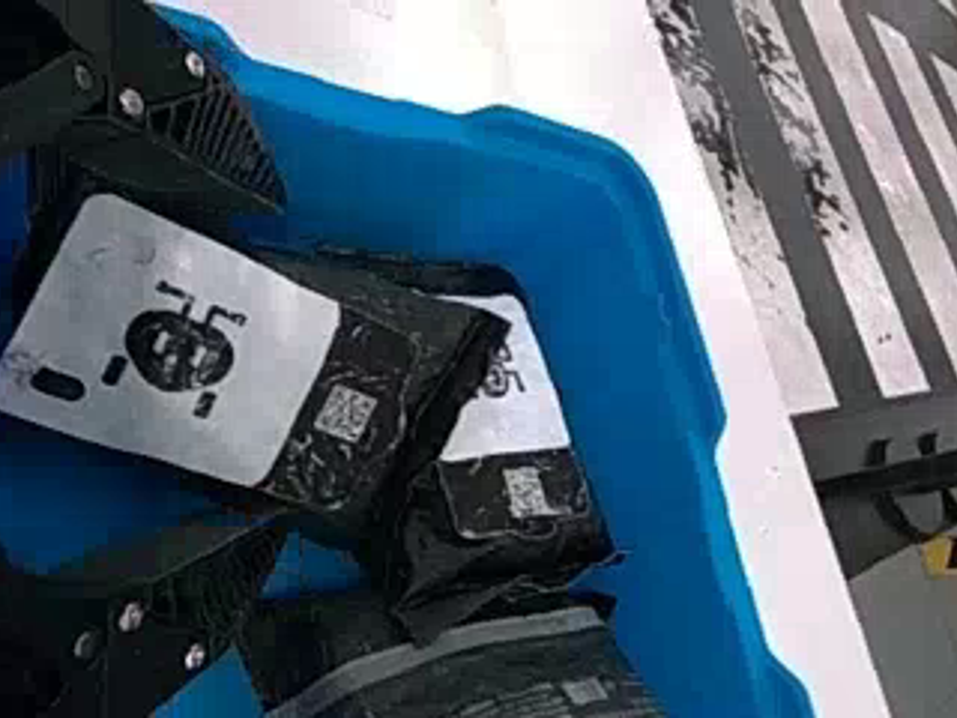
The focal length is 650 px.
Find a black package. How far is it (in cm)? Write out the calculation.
Location: (527, 665)
Opposite edges: (243, 655), (620, 655)
Apparent size = 620 - 243 = 377 px
True size: about 11.2 cm
Depth = focal length * true size / apparent size = 650 * 11.2 / 377 = 19.3 cm
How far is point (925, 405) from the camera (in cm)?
232.2
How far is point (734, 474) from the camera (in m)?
0.349
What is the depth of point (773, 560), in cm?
34.5
